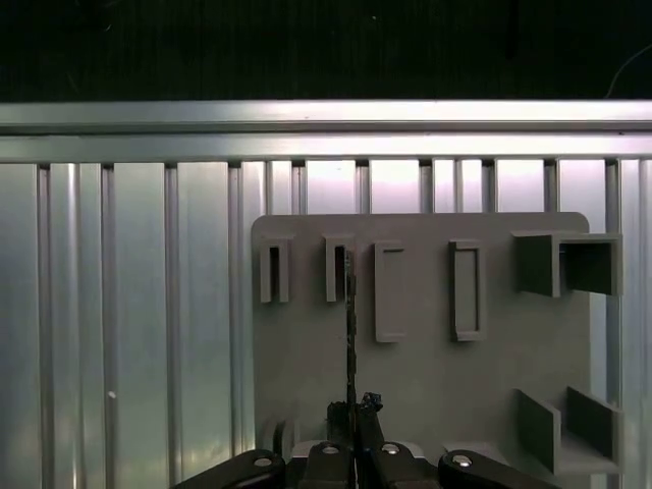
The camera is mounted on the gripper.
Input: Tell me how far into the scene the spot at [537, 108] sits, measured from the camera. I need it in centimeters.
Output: 25.1 cm
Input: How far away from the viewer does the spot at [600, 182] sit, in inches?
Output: 10.0 in
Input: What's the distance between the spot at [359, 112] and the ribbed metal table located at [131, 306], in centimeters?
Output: 18.5 cm
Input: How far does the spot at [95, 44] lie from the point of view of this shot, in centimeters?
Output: 107.2 cm
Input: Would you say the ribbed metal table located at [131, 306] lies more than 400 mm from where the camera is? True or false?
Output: false
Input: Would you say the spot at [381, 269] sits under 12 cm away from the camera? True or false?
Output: false
